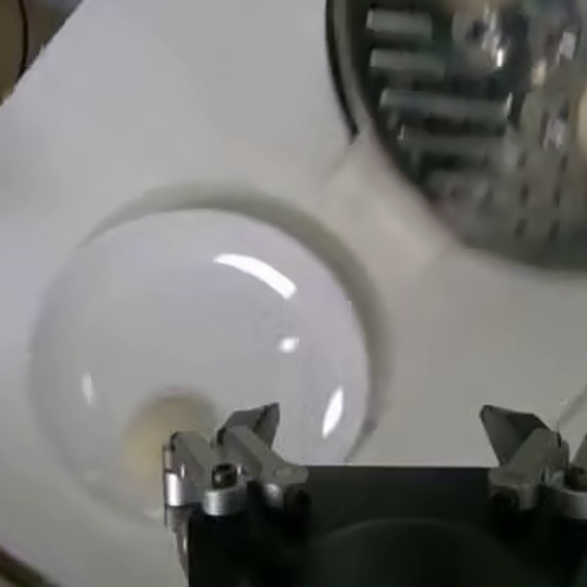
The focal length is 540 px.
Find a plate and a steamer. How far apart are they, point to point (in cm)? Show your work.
Plate: pixel (223, 337), depth ≈ 50.8 cm
Steamer: pixel (384, 103), depth ≈ 34.9 cm
Gap across the image ≈ 21.8 cm
Depth gap = 50.8 - 34.9 = 15.9 cm
Distance = √(gap across the image² + depth gap²) = √(21.8² + 15.9²) = 27.0 cm
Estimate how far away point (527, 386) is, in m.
0.555
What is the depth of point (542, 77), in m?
0.356
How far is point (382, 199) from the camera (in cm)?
50.3
